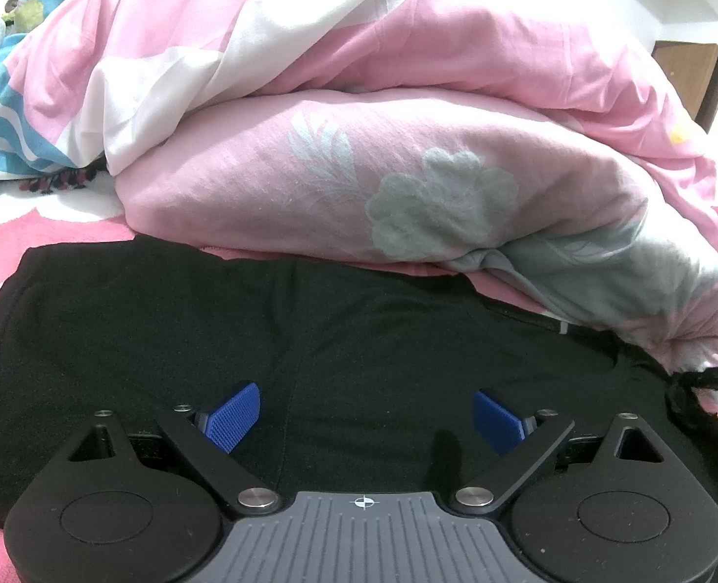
Query: Which would the camera see as farther away: the pink bed sheet seen at (70,225) or the spot at (247,18)?
Result: pink bed sheet seen at (70,225)
Query: Work out how far the spot at (487,566) is from the bulky pink floral quilt seen at (364,179). Report lengths in m. Digits only.
Result: 0.181
Query: Estimate the distance between the camera and the bulky pink floral quilt seen at (364,179). Report lengths in m. Digits only.
Result: 0.192
Query: I want to know how far the spot at (320,417) is from the camera. Report lengths in m. Digits only.
Result: 0.144
Query: Length of the straight line joining the pink bed sheet seen at (70,225) and the black garment seen at (168,326) in m? Digits only.
Result: 0.118
Query: Please report the distance between the lens and the black garment seen at (168,326). Report lengths in m. Digits only.
Result: 0.152
Query: Quick one: depth of the spot at (583,252) in m? Digits only.
Result: 0.269
Query: Is the spot at (319,234) further back in the scene than the spot at (87,376)?
Result: Yes
